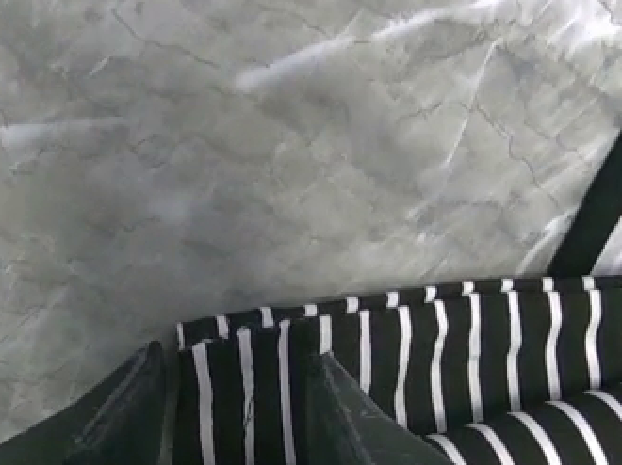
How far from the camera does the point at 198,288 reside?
148mm

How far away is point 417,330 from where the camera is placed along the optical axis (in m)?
0.167

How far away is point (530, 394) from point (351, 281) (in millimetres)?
56

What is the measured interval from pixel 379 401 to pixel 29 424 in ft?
0.250

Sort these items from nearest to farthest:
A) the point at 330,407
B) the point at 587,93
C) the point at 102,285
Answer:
the point at 330,407 → the point at 102,285 → the point at 587,93

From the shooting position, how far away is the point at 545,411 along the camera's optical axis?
0.571ft

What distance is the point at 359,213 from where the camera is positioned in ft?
0.516

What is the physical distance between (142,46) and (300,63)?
30mm

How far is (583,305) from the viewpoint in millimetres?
181

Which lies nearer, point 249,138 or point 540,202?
point 249,138

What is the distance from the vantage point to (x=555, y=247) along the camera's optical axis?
0.594 ft

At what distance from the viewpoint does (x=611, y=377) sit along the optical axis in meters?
0.188

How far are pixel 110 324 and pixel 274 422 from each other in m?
0.042

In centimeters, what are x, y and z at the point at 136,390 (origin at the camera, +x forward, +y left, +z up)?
(11.6, 2.8, -2.5)

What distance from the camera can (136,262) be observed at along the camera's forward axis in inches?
5.58

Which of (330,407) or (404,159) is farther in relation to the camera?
(404,159)

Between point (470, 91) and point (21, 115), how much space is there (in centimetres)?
9.0

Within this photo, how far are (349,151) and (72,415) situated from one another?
78 mm

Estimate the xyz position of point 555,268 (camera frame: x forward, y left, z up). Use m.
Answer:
(0.183, -0.059, -0.009)

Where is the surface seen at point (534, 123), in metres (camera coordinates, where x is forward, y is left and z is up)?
(0.168, -0.049, 0.024)

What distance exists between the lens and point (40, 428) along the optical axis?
0.314ft

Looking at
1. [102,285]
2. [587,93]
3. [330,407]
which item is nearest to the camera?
[330,407]

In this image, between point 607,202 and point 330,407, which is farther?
point 607,202
